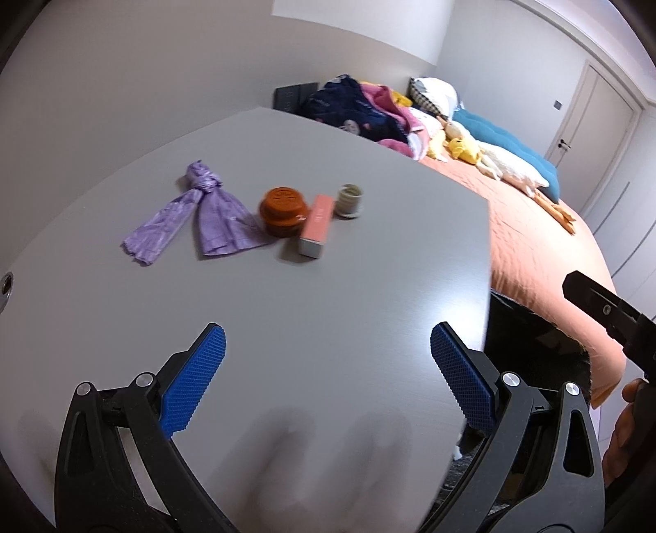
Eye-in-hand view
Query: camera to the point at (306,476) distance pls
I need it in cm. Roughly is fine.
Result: 11 centimeters
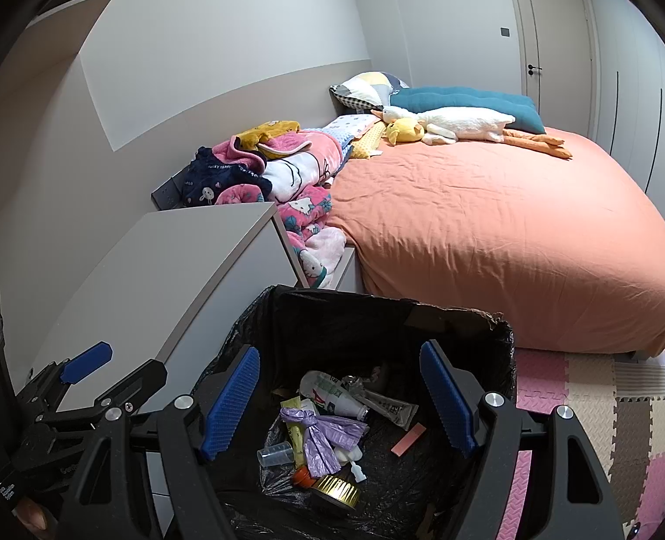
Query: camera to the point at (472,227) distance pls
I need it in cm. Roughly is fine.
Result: 72 centimeters
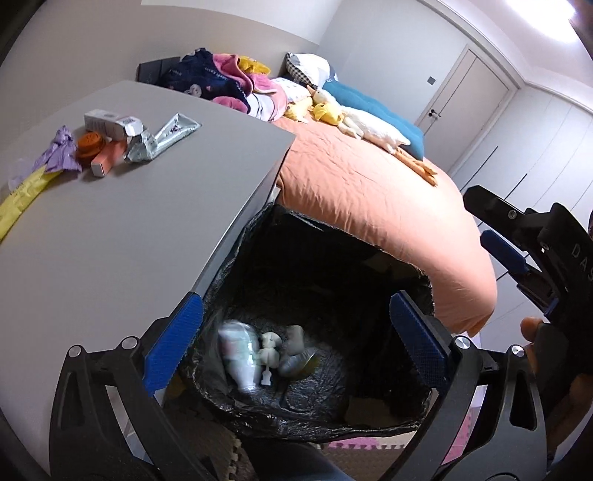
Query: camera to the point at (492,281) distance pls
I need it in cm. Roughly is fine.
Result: 103 centimeters
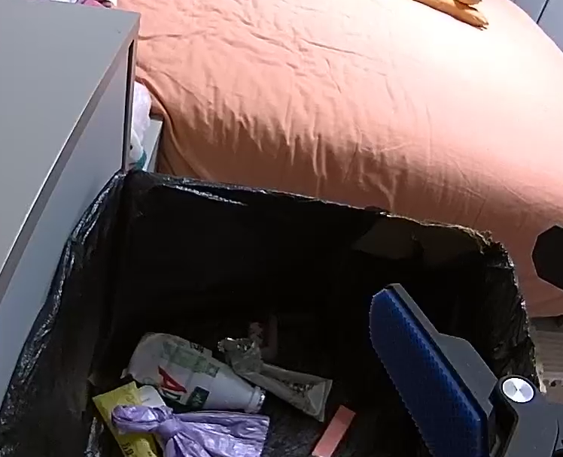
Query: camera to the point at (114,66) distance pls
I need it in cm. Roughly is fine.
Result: 32 centimeters
